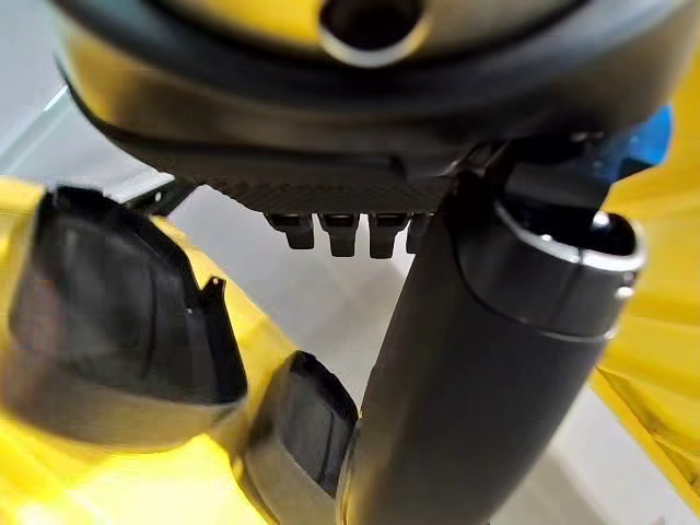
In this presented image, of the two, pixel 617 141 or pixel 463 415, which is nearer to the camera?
pixel 617 141

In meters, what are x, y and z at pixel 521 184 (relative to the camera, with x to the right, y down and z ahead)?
(0.027, -0.017, 0.057)

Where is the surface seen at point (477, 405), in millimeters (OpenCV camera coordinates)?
(24, 27, 72)

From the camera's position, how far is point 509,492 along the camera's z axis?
7.9cm

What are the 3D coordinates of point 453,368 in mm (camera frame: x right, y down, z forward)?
(19, 19, 71)

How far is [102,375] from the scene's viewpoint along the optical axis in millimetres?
148

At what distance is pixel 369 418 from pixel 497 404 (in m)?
0.04

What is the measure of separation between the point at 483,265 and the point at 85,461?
18.9 cm

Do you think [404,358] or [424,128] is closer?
[424,128]

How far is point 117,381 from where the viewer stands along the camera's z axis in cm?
15.3

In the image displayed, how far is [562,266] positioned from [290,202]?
6.5 cm

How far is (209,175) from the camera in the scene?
0.211ft

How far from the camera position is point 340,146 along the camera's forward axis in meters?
0.06

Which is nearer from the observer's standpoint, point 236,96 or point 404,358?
point 236,96

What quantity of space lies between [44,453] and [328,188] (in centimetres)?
16.3

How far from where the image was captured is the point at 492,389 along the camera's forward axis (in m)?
0.07

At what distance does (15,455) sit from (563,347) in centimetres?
19.1

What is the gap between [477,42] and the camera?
0.04m

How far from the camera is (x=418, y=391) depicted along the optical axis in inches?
3.05

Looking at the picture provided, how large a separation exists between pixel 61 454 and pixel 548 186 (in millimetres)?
201

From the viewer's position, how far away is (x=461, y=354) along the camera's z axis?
0.07 meters
